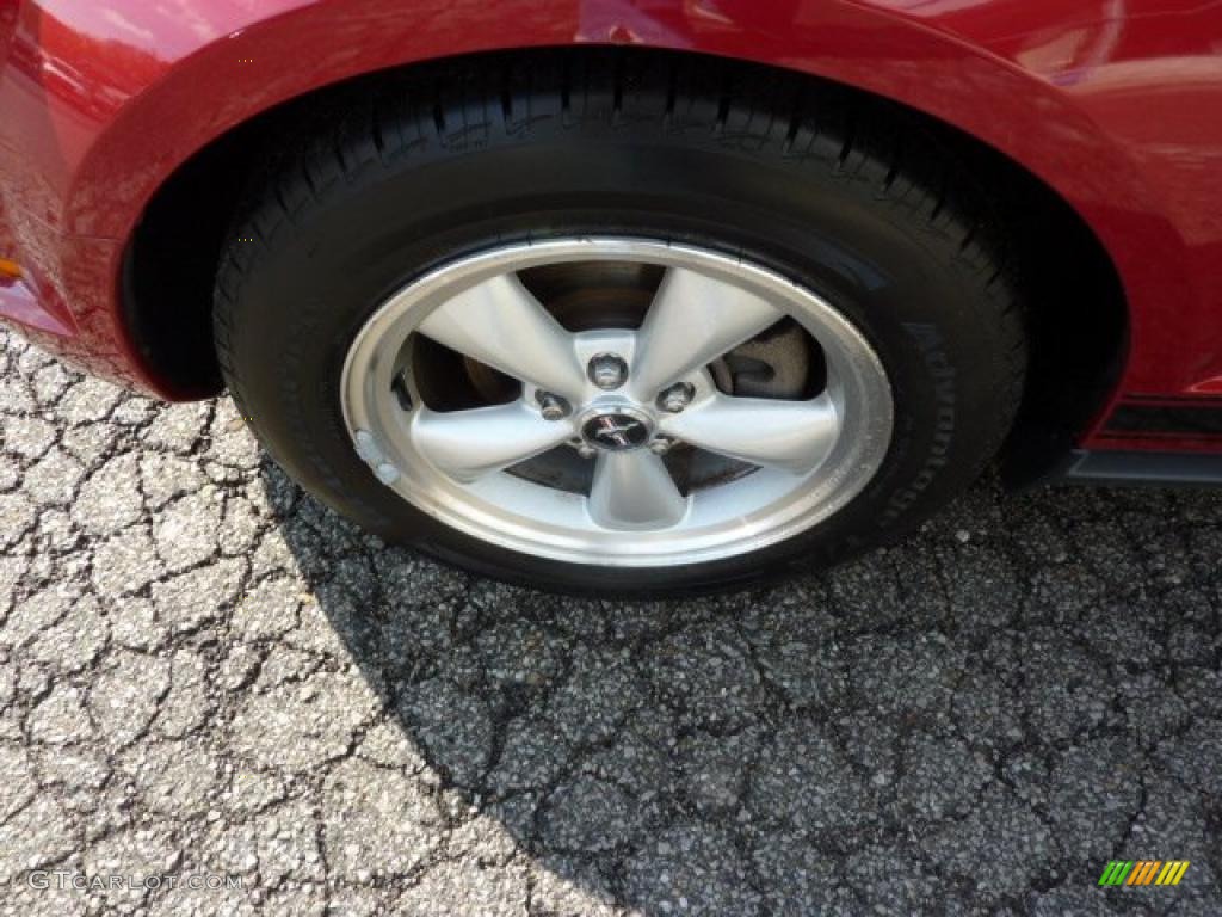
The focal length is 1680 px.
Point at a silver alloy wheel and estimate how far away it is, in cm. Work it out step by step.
Location: (615, 418)
Opposite edges: (341, 389), (888, 428)
Size in pixels = √((888 - 341)² + (428 - 389)²) = 548 px
Actual size ≈ 48.4 cm
Depth = focal length · actual size / size in pixels = 1680 · 48.4 / 548 = 148.4 cm
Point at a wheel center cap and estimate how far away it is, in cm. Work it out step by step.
Location: (617, 429)
Opposite edges: (581, 430), (652, 428)
Size in pixels = √((652 - 581)² + (430 - 428)²) = 71 px
Actual size ≈ 6.2 cm
Depth = focal length · actual size / size in pixels = 1680 · 6.2 / 71 = 146.7 cm
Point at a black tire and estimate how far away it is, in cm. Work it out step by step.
Location: (655, 185)
Opposite edges: (234, 240), (1010, 283)
Size in pixels = √((1010 - 234)² + (283 - 240)²) = 777 px
Actual size ≈ 59.2 cm
Depth = focal length · actual size / size in pixels = 1680 · 59.2 / 777 = 128.0 cm
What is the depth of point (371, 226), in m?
1.282
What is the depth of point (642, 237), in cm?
128.9
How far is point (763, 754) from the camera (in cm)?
158.0
